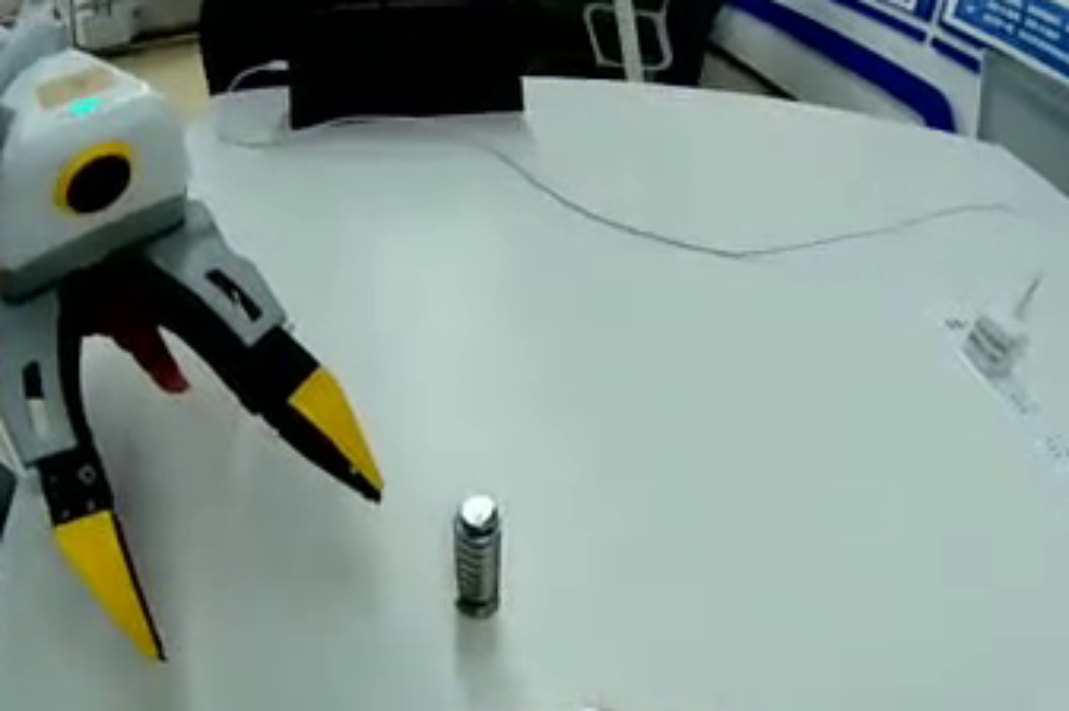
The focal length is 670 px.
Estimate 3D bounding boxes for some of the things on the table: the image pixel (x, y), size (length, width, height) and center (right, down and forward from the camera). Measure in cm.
1. silver metal cylinder: [477, 522], [1.4, 1.1, 5.8], [-2.0, 7.1, 22.0] cm

